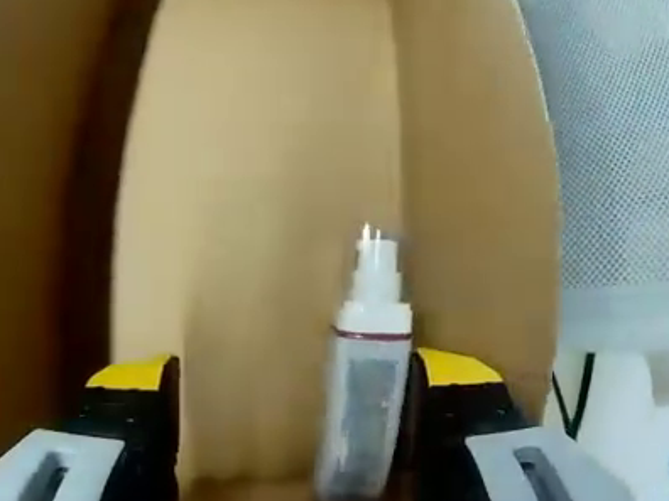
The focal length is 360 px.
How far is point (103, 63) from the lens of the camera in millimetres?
118

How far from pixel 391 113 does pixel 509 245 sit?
0.306 feet

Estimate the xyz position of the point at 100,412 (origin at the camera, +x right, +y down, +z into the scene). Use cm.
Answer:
(-5.5, 4.3, 6.8)

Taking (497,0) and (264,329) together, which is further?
(264,329)

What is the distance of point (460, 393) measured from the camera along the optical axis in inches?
3.45

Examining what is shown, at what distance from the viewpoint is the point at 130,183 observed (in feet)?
0.415

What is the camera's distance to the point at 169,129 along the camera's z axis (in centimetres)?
13.1

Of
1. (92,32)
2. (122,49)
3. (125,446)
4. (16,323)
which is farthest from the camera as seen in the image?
(122,49)

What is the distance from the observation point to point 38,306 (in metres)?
0.093

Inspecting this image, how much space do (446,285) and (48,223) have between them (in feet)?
0.487

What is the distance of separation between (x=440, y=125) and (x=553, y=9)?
0.699 feet

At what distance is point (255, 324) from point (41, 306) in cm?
8.5

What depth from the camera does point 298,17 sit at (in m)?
0.149

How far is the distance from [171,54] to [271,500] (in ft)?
0.679

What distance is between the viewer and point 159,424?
0.238ft

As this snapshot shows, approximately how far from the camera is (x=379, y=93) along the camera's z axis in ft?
0.519

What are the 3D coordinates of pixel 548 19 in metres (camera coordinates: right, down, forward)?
(0.184, -0.177, 0.207)

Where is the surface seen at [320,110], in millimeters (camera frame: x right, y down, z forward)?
(-6, -62, 149)

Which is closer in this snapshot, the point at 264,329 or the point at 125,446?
the point at 125,446

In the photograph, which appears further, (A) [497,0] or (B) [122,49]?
(B) [122,49]

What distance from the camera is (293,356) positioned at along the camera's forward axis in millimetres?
143

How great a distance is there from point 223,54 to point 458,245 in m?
0.129

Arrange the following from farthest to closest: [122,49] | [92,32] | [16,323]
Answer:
[122,49]
[92,32]
[16,323]
